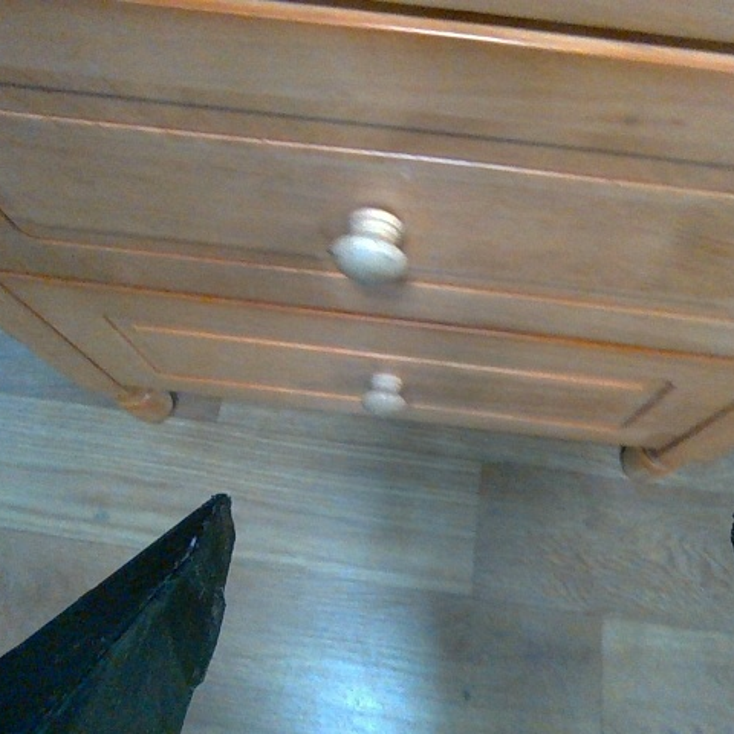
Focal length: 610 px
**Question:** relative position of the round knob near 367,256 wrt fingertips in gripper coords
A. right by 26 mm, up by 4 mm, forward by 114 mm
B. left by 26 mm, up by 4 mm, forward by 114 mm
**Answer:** B. left by 26 mm, up by 4 mm, forward by 114 mm

